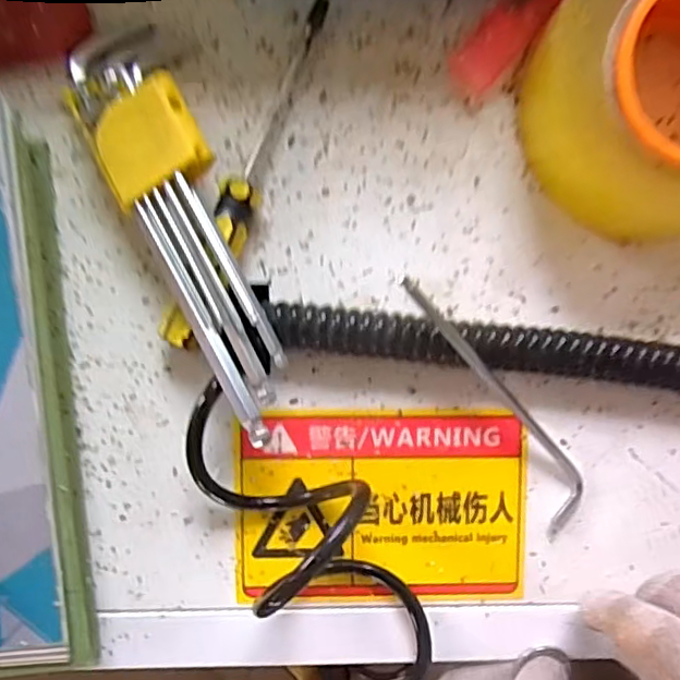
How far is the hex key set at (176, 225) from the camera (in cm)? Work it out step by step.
Edge pixels: (78, 46), (268, 443)
Physical span: about 20.4 cm
Span in pixels = sqrt((268 - 78)^2 + (443 - 46)^2) = 440 px
Focal length: about 680 px
Depth = focal length * physical span / span in pixels = 680 * 20.4 / 440 = 31.5 cm
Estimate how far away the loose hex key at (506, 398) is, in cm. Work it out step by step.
Edge pixels: (406, 277), (558, 533)
Physical span: about 14.5 cm
Span in pixels = sqrt((558 - 406)^2 + (533 - 277)^2) = 298 px
Depth = focal length * physical span / span in pixels = 680 * 14.5 / 298 = 33.1 cm
